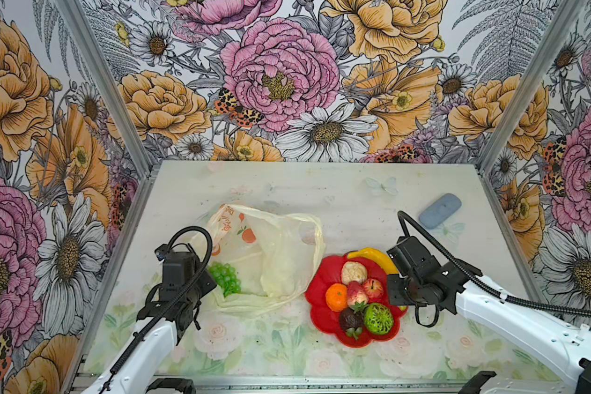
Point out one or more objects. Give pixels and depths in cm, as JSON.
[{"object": "grey-blue oval case", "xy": [442, 209], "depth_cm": 108.8}]
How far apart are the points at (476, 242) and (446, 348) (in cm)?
34.7
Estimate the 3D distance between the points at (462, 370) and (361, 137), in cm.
72.6
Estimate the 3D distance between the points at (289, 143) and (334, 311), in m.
0.575
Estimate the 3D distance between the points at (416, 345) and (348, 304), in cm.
19.7
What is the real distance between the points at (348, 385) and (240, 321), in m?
0.298
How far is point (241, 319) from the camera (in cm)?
89.6
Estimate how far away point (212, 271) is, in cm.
92.1
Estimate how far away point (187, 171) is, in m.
1.238
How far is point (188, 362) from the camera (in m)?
0.831
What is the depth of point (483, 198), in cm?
116.3
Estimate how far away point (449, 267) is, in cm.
60.5
